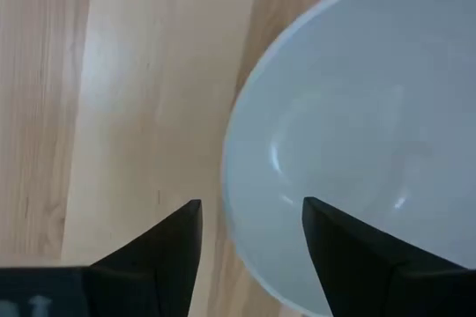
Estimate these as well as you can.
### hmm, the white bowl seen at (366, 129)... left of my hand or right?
right

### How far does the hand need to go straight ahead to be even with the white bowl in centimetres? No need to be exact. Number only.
8

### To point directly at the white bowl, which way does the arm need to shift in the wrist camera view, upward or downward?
up

